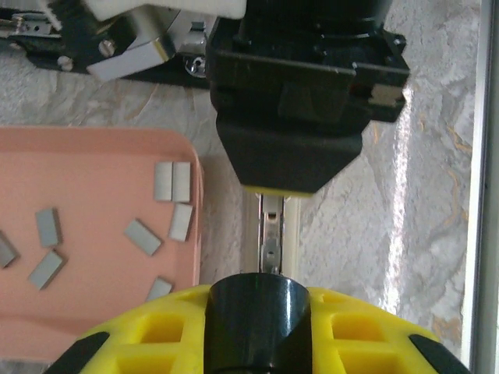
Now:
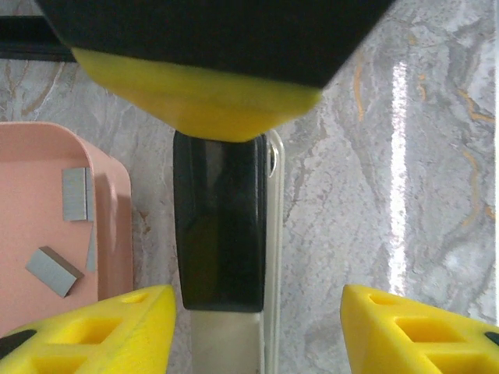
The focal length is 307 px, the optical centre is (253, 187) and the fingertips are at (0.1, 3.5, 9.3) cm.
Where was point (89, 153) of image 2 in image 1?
[195, 152]
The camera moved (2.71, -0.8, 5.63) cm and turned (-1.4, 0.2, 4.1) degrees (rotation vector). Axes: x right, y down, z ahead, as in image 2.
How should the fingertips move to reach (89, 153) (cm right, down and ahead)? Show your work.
In image 1: (195, 152)
Lens distortion: small
Without the rotation = (195, 152) rotated by (1.4, -0.2, -4.1) degrees = (191, 149)
Shift in x = 191 − 89 = 102 px
Pixels from centre = 191 − 253 = -62 px
Depth = (focal length × move right − pixels from centre × move ahead) / shift = (307 × 2.71 − (-62) × 5.63) / 102 = (831.97 − (-349.06)) / 102 = 1181.03 / 102 = 11.6 cm
Right of the camera = (x − centre x) × depth / focal length = (89 − 253) × 11.6 / 307 = -6.2 cm
Down from the camera = (y − centre y) × depth / focal length = (153 − 187) × 11.6 / 307 = -1.3 cm
Offset = (right, down, depth) − fingertips = (-6.2, -1.3, 11.6) − (0.1, 3.5, 9.3) = (-6.3, -4.8, 2.3) cm
Between the fingers? no
